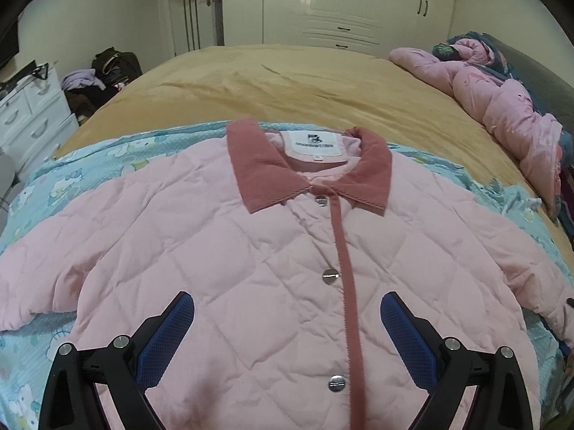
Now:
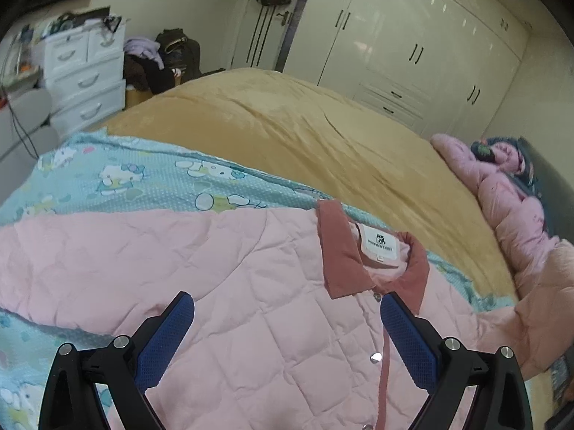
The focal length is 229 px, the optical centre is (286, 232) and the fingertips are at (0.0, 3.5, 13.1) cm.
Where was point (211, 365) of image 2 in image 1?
[117, 316]
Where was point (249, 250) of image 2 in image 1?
[154, 193]
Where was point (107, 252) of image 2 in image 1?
[47, 243]
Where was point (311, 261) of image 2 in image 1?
[222, 181]
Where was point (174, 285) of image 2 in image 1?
[87, 247]
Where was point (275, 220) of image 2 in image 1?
[182, 157]
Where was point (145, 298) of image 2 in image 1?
[67, 265]
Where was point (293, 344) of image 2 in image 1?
[205, 276]
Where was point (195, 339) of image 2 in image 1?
[105, 292]
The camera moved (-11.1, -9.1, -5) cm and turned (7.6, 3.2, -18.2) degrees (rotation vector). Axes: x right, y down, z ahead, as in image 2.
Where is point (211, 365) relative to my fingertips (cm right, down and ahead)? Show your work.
Match in image 1: (117, 316)
Lens distortion: too large to triangulate
Depth by eye ≈ 19.6 cm
Right of the camera ≈ -7.6 cm
Down from the camera ≈ 13.5 cm
From the fingertips = (right, down, depth) - fingertips = (-7.6, 13.5, 19.6) - (0.0, 3.5, 13.1) = (-7.6, 10.0, 6.5) cm
Is that point where the fingertips would close? no
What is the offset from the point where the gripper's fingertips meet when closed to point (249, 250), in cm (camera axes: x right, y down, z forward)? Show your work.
Match in image 1: (154, 193)
Lens distortion: too large to triangulate
Depth by eye ≈ 29.8 cm
Right of the camera = (x - centre x) · depth / focal length = (249 - 286) · 29.8 / 229 = -4.8 cm
Down from the camera = (y - centre y) · depth / focal length = (250 - 232) · 29.8 / 229 = 2.3 cm
From the fingertips = (right, down, depth) - fingertips = (-4.8, 2.3, 29.8) - (0.0, 3.5, 13.1) = (-4.8, -1.2, 16.7) cm
Is that point where the fingertips would close? no
